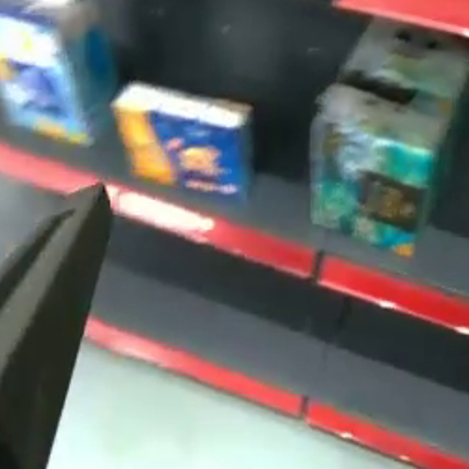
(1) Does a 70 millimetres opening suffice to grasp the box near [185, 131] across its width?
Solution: no
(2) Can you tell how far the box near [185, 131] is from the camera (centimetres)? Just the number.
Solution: 77.2
